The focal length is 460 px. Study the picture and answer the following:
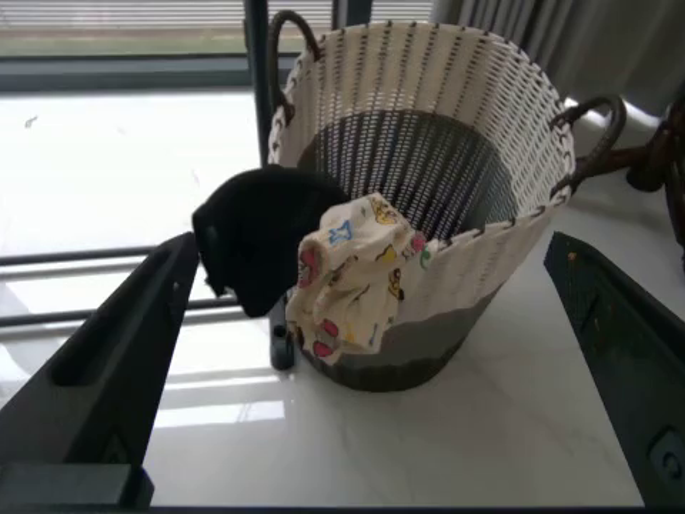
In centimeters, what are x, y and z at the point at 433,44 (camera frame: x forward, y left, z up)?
(71.8, -14.0, 32.9)

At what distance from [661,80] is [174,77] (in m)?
1.371

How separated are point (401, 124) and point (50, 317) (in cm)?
71.2

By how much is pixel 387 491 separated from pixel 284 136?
1.760 ft

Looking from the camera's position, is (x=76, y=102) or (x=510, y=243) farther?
(x=76, y=102)

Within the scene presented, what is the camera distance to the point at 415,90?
0.767 metres

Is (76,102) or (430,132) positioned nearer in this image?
(430,132)

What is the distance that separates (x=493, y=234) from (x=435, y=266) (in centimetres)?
6.0

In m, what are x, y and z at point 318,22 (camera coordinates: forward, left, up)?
(1.338, 0.068, 0.681)

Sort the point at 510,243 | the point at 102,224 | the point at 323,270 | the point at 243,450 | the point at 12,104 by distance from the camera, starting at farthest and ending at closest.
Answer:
the point at 12,104
the point at 102,224
the point at 243,450
the point at 510,243
the point at 323,270

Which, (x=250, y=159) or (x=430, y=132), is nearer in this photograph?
(x=430, y=132)

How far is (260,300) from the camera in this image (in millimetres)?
407

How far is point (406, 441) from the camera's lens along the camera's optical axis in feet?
2.438

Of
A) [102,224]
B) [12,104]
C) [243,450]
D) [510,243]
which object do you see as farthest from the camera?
[12,104]

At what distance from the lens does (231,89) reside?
133.5cm

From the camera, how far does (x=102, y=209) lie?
3.330 feet

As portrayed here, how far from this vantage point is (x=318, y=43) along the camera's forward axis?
0.606m

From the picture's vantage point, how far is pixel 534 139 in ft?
2.040

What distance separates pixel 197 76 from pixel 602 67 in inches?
43.97

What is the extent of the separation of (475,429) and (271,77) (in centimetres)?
62.2

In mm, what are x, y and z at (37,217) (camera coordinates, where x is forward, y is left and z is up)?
(987, 662, 85)

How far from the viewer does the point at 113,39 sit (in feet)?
4.225

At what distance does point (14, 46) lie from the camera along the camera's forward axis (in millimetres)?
1258
